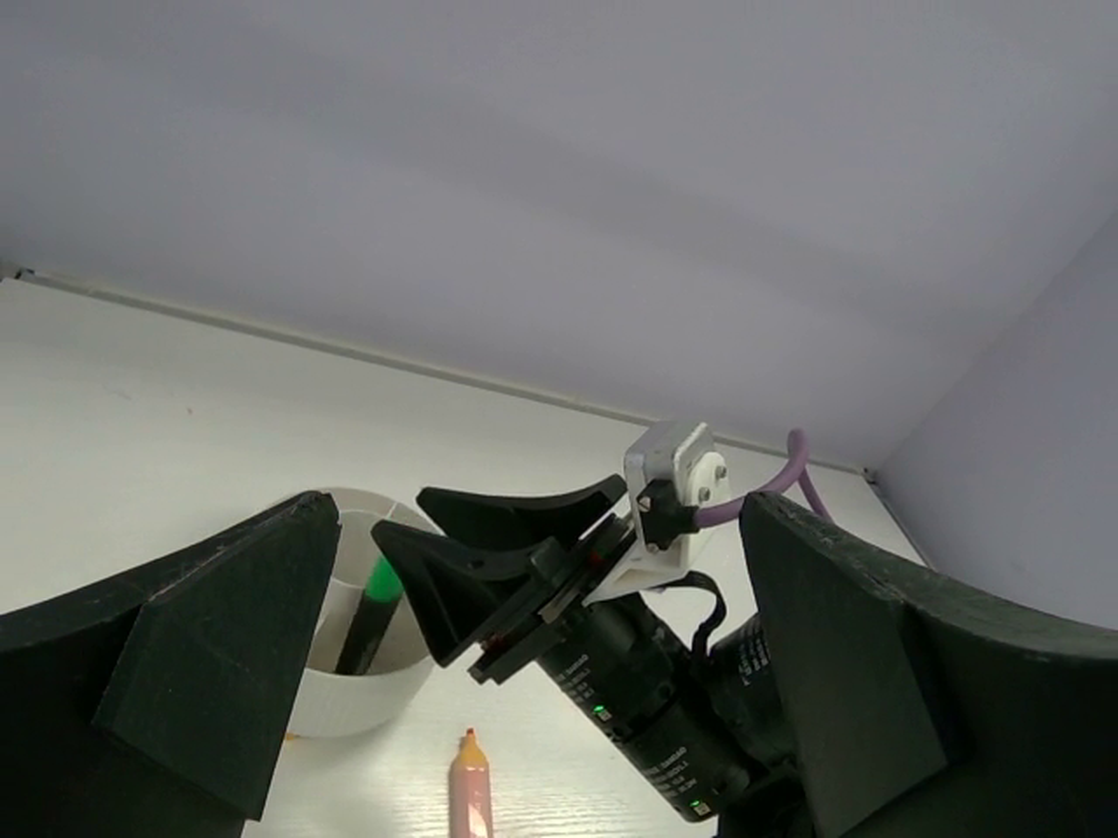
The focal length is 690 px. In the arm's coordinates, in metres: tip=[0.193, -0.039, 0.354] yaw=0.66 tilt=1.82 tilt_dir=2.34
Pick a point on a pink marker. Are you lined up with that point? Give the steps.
Pink marker: at (472, 810)
Spot straight below the gripper: below the picture
Error right in the picture ≈ 0.088 m
Error up in the picture ≈ 0.095 m
Picture right, in the arm's axes = (cos(yaw), sin(yaw)) = (cos(0.66), sin(0.66)) = (0.790, 0.613)
Picture up, in the arm's axes = (-sin(yaw), cos(yaw)) = (-0.613, 0.790)
Move = error right × picture right + error up × picture up = 0.088 × (0.790, 0.613) + 0.095 × (-0.613, 0.790) = (0.011, 0.129) m
New position = tip + move = (0.193, -0.039) + (0.011, 0.129) = (0.204, 0.090) m
Length of the move = √(0.011² + 0.129²) = 0.129 m
Lined up (within 0.02 m)? 0.129 ≥ 0.02, so no
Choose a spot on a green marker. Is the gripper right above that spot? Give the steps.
Green marker: at (381, 594)
Spot straight below the gripper: below the picture
Error right in the picture ≈ -0.010 m
Error up in the picture ≈ 0.149 m
Picture right, in the arm's axes = (cos(yaw), sin(yaw)) = (cos(0.66), sin(0.66)) = (0.790, 0.613)
Picture up, in the arm's axes = (-sin(yaw), cos(yaw)) = (-0.613, 0.790)
Move = error right × picture right + error up × picture up = -0.010 × (0.790, 0.613) + 0.149 × (-0.613, 0.790) = (-0.099, 0.112) m
New position = tip + move = (0.193, -0.039) + (-0.099, 0.112) = (0.094, 0.073) m
Length of the move = √((-0.099)² + 0.112²) = 0.149 m
Lined up (within 0.02 m)? 0.149 ≥ 0.02, so no
